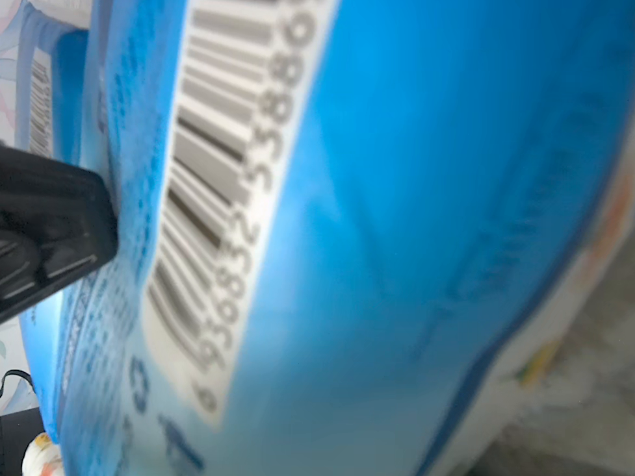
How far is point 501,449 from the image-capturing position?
0.10 meters

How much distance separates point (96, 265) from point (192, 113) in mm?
47

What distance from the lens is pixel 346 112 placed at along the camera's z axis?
0.05 m

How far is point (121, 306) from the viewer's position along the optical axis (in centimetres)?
8.0

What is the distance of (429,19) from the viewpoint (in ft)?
0.15

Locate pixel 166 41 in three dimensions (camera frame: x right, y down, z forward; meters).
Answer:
(-0.022, -0.027, 0.061)

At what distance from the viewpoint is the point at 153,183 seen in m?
0.07

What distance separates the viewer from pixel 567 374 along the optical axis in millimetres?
88

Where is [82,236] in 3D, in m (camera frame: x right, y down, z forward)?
(-0.048, 0.000, 0.082)

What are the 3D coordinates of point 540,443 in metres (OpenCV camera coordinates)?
(0.039, 0.035, 0.092)

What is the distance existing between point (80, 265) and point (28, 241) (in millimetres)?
11

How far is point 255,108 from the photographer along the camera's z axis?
5.1 cm

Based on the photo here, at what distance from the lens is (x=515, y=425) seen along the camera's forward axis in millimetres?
95

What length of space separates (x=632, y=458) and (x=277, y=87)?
0.259 ft

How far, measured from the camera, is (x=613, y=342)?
0.273 ft
